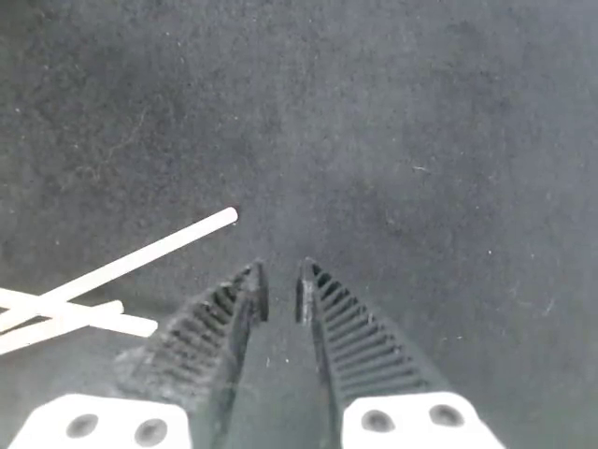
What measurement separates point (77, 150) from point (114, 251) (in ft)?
0.140

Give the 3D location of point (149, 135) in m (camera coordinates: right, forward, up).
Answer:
(-0.059, 0.174, 0.033)

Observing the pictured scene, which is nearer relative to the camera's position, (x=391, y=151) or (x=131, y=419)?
(x=131, y=419)

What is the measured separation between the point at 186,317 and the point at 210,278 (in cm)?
7.6

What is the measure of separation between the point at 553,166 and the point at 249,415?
178 millimetres

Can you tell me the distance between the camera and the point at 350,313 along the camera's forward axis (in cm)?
10.6

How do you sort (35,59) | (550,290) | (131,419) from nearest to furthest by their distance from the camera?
(131,419) → (35,59) → (550,290)

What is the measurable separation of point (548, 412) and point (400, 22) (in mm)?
193

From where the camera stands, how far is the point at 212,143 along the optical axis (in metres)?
0.177

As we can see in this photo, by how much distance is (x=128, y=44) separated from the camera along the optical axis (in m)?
0.173

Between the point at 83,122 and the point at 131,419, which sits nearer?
the point at 131,419

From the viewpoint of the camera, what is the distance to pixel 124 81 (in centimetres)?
17.2

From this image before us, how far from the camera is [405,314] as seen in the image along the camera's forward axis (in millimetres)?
189

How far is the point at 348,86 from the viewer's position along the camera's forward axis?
18.6 cm

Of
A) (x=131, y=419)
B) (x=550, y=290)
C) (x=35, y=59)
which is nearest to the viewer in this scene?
(x=131, y=419)

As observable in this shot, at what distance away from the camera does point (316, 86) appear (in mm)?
184

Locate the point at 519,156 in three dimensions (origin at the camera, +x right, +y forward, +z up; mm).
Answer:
(105, 199, 28)

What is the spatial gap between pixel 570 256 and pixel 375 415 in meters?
0.174

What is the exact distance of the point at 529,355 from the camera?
0.200 metres

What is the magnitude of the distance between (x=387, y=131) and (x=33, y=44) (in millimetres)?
149

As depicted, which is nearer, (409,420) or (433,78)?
(409,420)

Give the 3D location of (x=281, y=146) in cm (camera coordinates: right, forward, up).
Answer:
(-0.5, 18.2, 3.0)

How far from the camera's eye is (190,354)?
9.1 cm
